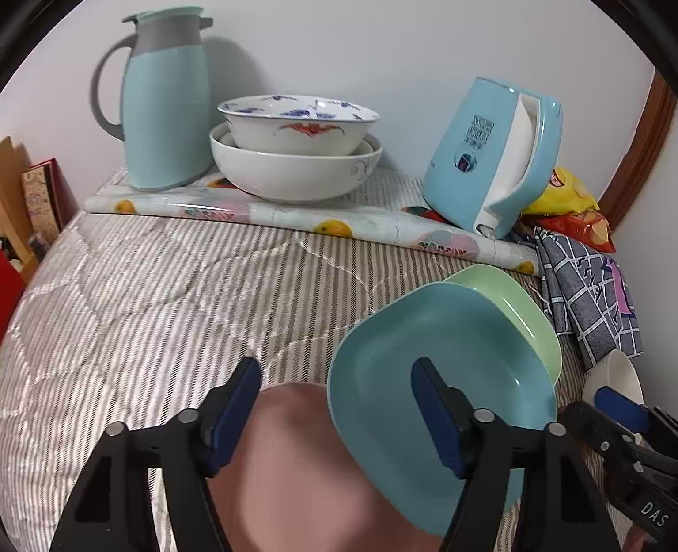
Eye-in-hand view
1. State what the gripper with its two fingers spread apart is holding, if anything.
Nothing
2. Depth to the pink plate seen at (295, 470), please. Answer in centimetres.
13.0 centimetres
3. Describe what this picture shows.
Black gripper fingers with dark blue pads reach over a striped quilted cloth holding colored plates, white bowls, a pale blue jug and a pale blue kettle, with snack packets and other items around the edges.
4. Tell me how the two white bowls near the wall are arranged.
Stacked, one inside the other
5. How far is the striped quilt seen at (162, 303) from me, looking through this camera in centimetres?
19.1 centimetres
6. Compare the depth of the blue kettle seen at (485, 162) and the blue plate seen at (442, 361). Which is farther?
The blue kettle
7. Please estimate how far the blue plate seen at (442, 361) lies from the blue kettle seen at (485, 162). Answer in centimetres.
22.8 centimetres
